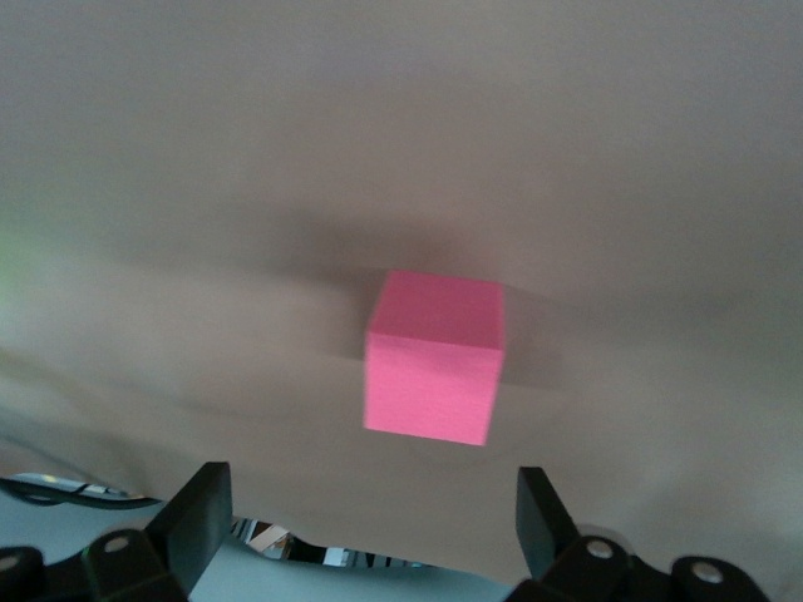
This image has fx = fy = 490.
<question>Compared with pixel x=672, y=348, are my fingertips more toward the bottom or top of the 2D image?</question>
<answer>Bottom.</answer>
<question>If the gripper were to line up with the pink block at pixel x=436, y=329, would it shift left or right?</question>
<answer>Right.</answer>
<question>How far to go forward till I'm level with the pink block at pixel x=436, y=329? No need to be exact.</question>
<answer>5 cm.</answer>
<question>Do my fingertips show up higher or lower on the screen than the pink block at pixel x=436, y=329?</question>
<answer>Lower.</answer>
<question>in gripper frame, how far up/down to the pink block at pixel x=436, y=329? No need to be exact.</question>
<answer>5 cm up.</answer>
